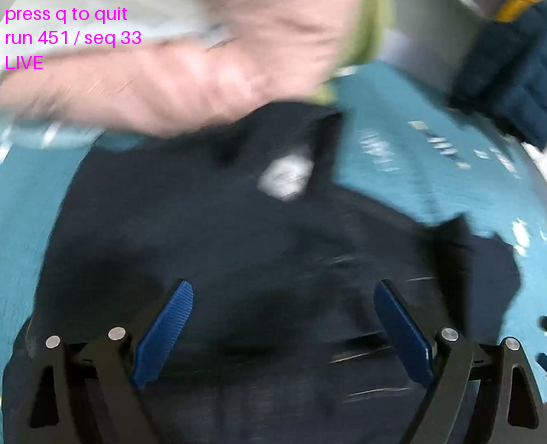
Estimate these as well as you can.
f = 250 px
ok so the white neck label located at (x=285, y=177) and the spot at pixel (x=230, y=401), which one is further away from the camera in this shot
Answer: white neck label located at (x=285, y=177)
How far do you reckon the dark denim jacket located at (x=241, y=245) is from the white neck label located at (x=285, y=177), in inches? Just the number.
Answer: 3.4
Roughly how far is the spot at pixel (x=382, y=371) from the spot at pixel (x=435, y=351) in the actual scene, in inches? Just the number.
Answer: 6.5
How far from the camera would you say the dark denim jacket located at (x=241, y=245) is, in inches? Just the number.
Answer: 8.7
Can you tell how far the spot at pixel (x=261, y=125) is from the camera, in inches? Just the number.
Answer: 9.1
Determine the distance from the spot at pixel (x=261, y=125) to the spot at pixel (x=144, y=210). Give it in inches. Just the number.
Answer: 5.4
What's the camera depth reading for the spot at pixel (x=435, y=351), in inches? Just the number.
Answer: 2.4
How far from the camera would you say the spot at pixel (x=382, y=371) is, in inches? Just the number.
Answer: 7.4
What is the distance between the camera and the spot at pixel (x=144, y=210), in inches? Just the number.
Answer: 8.4
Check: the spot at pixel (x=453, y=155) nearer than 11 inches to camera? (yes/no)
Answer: No
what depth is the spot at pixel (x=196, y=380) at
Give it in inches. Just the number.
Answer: 6.0
